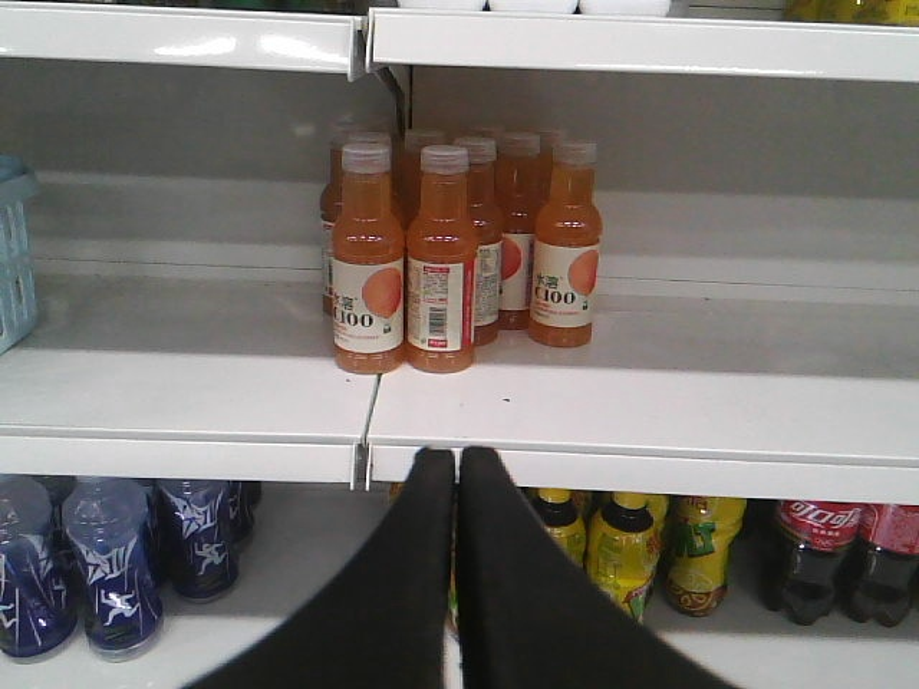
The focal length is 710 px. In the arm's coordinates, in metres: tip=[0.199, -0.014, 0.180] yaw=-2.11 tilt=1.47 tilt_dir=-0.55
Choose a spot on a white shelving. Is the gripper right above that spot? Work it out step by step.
White shelving: pixel (36, 29)
Spot straight below the gripper: below the picture
Error right in the picture ≈ -0.244 m
Error up in the picture ≈ 0.361 m
Picture right, in the arm's axes = (cos(yaw), sin(yaw)) = (cos(-2.11), sin(-2.11)) = (-0.513, -0.858)
Picture up, in the arm's axes = (-sin(yaw), cos(yaw)) = (0.858, -0.513)
Move = error right × picture right + error up × picture up = -0.244 × (-0.513, -0.858) + 0.361 × (0.858, -0.513) = (0.435, 0.024) m
New position = tip + move = (0.199, -0.014) + (0.435, 0.024) = (0.634, 0.010) m
Length of the move = √(0.435² + 0.024²) = 0.436 m
Lined up (within 0.02 m)? 0.436 ≥ 0.02, so no
